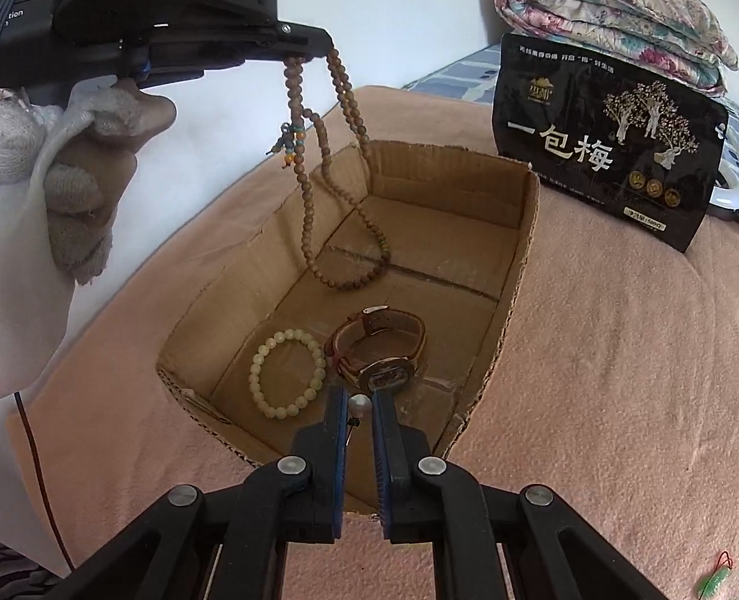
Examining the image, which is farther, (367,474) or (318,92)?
(318,92)

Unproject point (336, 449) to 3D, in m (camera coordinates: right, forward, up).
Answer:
(-0.008, 0.083, -0.038)

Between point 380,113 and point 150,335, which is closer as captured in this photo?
point 150,335

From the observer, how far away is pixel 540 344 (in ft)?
0.70

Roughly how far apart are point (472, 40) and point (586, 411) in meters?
1.00

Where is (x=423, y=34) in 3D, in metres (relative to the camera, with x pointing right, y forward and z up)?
(0.125, 0.600, 0.580)

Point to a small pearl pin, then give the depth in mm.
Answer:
(359, 405), 129 mm

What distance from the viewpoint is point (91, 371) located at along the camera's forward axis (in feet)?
0.89

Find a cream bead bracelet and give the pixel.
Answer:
[288, 374]

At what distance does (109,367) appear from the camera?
27.0 cm

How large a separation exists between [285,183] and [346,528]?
362 mm

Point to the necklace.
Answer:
(347, 284)

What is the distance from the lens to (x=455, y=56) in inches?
28.57

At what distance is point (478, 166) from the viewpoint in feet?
0.86

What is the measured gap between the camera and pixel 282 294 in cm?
27.3

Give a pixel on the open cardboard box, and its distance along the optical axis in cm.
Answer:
[436, 176], 28.9 cm

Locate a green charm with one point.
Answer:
[713, 584]

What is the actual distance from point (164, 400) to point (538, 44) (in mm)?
459

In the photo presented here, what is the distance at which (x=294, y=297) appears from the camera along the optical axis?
27.3 cm

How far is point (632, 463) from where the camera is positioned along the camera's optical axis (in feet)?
0.49

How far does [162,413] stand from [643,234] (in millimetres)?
454

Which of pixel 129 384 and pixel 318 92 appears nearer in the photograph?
pixel 129 384

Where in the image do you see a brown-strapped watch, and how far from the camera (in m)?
(379,348), 0.231 m
